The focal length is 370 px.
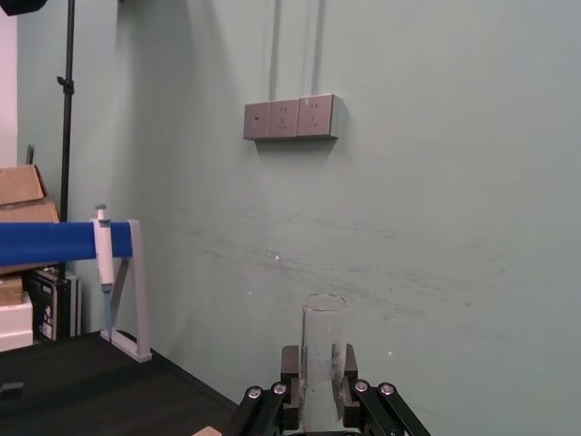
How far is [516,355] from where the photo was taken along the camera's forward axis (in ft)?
1.933

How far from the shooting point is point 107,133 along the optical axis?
1.498m

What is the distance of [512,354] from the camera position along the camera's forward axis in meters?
0.593

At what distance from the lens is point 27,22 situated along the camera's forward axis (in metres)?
2.110

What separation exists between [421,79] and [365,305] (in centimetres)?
45.7

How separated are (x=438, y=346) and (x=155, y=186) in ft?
3.325

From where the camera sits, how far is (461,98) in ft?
2.117

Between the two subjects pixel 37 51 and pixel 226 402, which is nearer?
pixel 226 402

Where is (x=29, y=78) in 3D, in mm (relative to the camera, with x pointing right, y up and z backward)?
(-1477, 792, -2111)

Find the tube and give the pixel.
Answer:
[321, 357]

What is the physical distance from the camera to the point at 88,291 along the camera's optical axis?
5.364ft

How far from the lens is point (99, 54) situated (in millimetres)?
1531

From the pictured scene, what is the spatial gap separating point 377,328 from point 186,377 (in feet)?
1.260

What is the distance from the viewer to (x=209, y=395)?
62.9 centimetres

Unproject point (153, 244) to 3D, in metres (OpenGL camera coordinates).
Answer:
(-0.475, -0.091, -1.285)

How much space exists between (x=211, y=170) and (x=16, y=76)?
1.981 metres

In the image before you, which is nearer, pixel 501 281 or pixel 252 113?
pixel 501 281

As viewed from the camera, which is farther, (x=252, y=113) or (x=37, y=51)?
(x=37, y=51)
